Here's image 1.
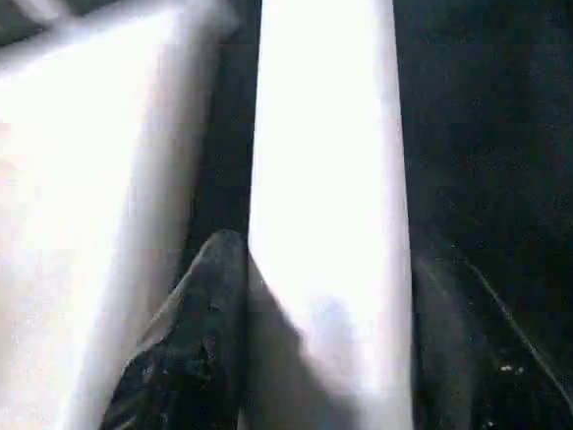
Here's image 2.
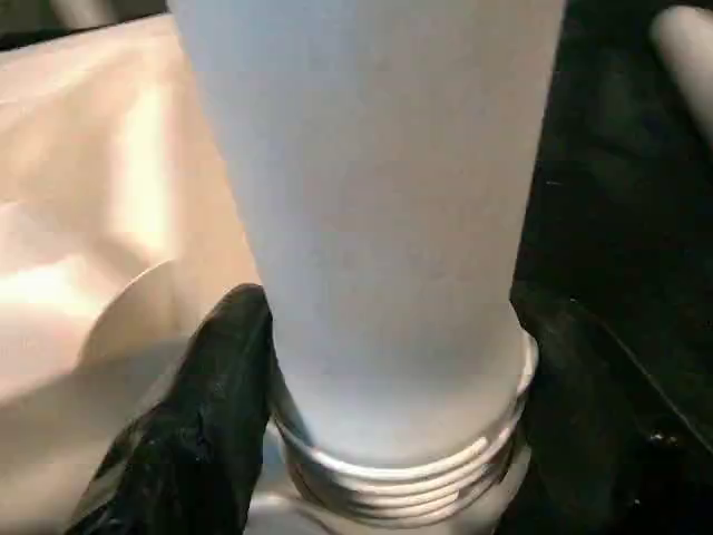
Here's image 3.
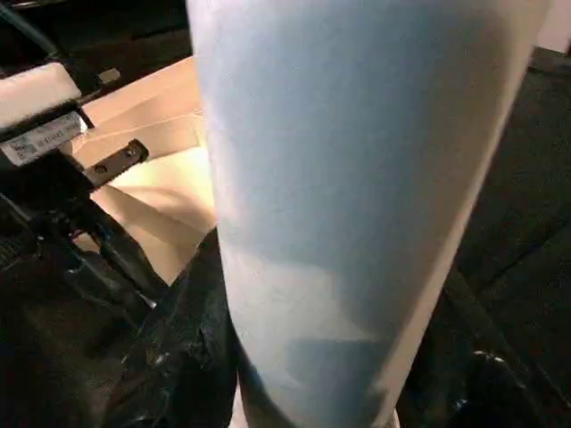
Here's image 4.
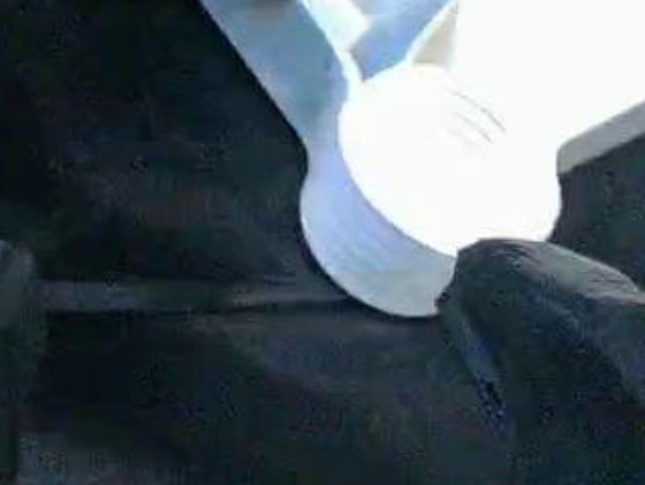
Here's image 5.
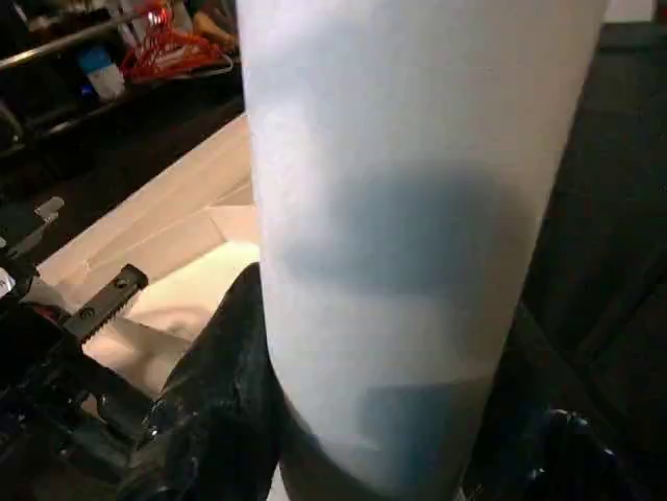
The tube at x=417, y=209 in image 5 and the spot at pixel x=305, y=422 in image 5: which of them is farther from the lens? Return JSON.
{"estimate": "spot at pixel x=305, y=422 in image 5"}
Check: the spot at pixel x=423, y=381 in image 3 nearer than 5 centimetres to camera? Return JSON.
{"estimate": false}
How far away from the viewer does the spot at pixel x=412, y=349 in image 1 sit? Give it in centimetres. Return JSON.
{"estimate_cm": 8.1}
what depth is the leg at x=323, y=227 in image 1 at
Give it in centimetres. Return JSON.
{"estimate_cm": 8.6}
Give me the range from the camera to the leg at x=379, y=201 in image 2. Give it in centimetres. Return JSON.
{"estimate_cm": 4.9}
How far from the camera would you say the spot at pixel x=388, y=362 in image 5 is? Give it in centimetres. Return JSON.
{"estimate_cm": 5.7}
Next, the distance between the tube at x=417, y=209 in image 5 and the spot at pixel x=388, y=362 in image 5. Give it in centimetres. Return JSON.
{"estimate_cm": 2.3}
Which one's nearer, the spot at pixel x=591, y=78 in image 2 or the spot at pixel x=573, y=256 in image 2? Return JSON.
{"estimate": "spot at pixel x=573, y=256 in image 2"}
